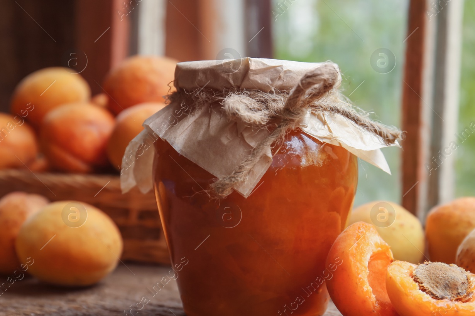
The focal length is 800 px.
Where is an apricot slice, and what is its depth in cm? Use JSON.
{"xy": [445, 299], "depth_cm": 32.1}
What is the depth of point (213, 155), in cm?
33.3
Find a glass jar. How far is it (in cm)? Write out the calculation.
Pixel: (256, 233)
Edges: (177, 281), (357, 172)
Size in the image = √((357 - 177)² + (281 - 172)²) = 210 px
Physical size ≈ 9.0 cm
Distance from the camera = focal length × physical size / size in the image = 800 × 9.0 / 210 = 34.3 cm
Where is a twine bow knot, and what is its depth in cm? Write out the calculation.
Pixel: (284, 116)
Edges: (171, 99), (398, 130)
Size in the image = √((398 - 171)² + (130 - 99)²) = 229 px
Physical size ≈ 9.6 cm
Distance from the camera = focal length × physical size / size in the image = 800 × 9.6 / 229 = 33.5 cm
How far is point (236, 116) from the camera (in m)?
0.326
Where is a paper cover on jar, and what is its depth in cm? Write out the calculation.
Pixel: (235, 135)
Edges: (128, 145), (397, 143)
Size in the image = √((397 - 128)² + (145 - 143)²) = 269 px
Physical size ≈ 11.5 cm
Distance from the camera = focal length × physical size / size in the image = 800 × 11.5 / 269 = 34.2 cm
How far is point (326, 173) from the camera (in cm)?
34.6
